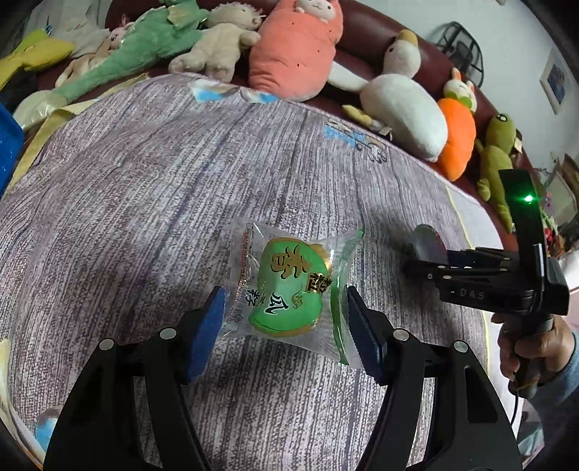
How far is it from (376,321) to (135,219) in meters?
0.177

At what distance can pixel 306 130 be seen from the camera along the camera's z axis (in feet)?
0.952

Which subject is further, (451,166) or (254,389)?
(451,166)

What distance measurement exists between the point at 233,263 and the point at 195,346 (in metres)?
0.090

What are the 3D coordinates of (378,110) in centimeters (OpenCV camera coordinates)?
(24.4, -32.2, 47.0)

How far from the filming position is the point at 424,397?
0.129 metres

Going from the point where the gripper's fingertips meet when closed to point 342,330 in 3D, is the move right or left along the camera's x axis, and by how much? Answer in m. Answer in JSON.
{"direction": "right", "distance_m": 0.031}

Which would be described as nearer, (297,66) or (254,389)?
(254,389)

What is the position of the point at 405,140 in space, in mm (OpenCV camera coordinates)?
(295, -232, 447)

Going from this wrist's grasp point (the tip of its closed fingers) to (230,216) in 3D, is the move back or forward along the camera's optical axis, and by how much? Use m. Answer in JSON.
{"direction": "forward", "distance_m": 0.049}

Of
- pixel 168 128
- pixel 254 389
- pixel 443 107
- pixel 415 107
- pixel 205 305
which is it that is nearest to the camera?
pixel 205 305

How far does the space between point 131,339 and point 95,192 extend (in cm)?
13.1

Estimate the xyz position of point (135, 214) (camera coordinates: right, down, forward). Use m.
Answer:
(-0.120, -0.017, 0.151)

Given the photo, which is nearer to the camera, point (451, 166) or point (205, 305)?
point (205, 305)

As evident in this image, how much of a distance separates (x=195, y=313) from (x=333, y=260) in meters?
0.070

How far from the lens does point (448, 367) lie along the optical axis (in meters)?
0.052

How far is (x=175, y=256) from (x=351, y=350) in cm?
13.3

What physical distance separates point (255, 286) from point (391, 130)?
0.538 m

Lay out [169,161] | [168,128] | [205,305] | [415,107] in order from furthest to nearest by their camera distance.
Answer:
[415,107] > [168,128] > [169,161] > [205,305]

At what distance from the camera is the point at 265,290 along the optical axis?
0.329 ft

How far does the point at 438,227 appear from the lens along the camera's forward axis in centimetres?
27.6

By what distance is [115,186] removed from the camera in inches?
6.08

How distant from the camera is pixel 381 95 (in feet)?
1.479

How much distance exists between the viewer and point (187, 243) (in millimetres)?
156

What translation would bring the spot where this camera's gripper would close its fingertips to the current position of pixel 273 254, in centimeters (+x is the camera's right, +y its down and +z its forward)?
(-0.5, -2.6, -2.4)

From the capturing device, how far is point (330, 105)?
56.2cm

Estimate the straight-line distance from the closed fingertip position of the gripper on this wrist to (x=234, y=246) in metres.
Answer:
0.056
